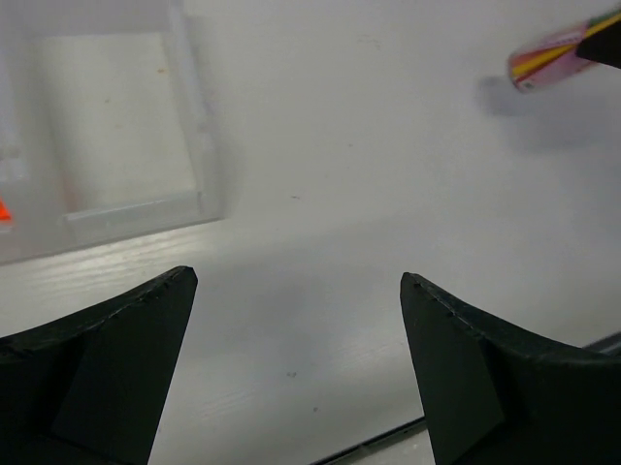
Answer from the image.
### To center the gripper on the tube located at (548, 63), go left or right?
The answer is right.

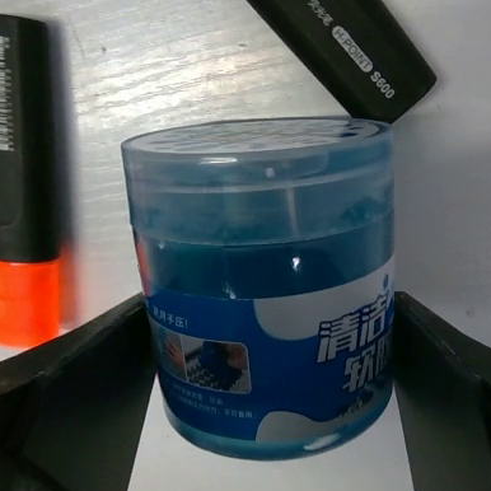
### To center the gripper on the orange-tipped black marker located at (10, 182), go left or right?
The answer is left.

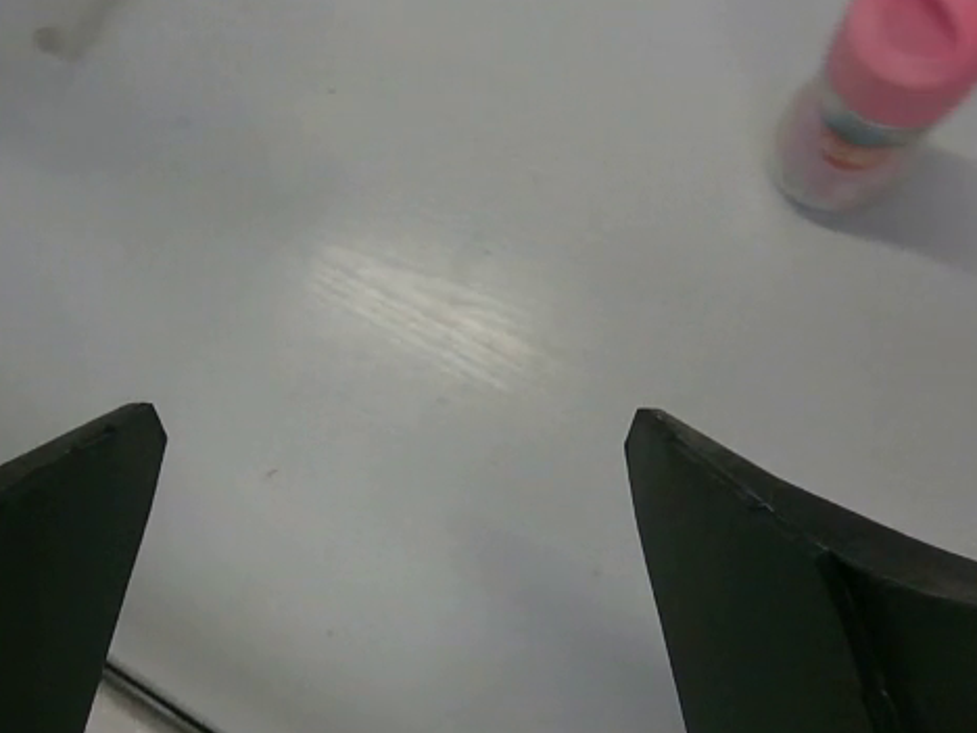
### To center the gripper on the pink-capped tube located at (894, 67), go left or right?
The answer is right.

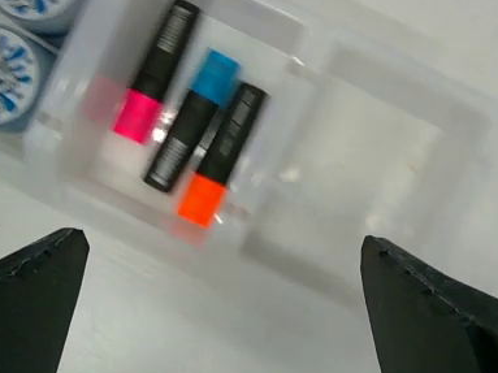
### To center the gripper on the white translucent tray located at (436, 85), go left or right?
The answer is right.

